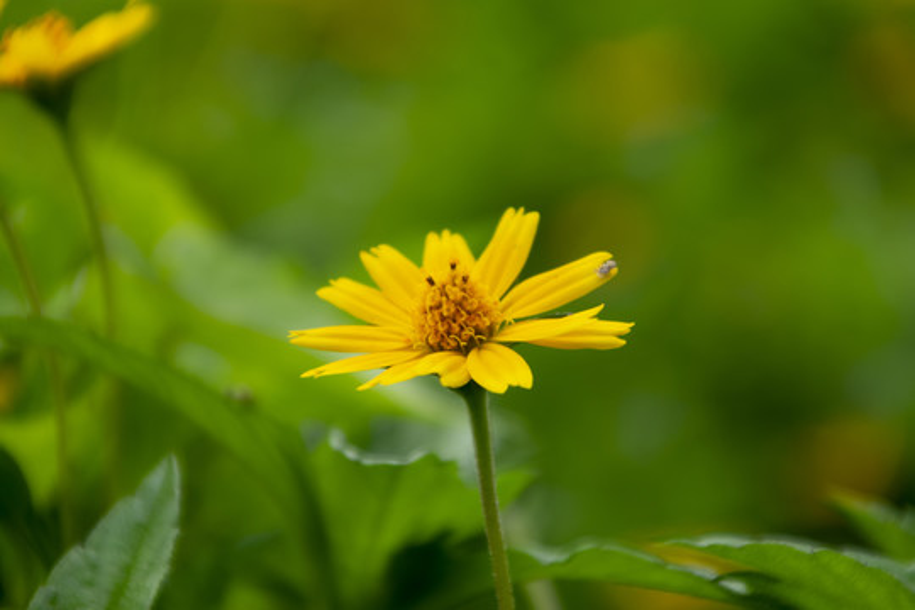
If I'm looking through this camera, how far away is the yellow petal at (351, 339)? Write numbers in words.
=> Thirteen centimetres.
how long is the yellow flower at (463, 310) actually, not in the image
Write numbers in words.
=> Three centimetres.
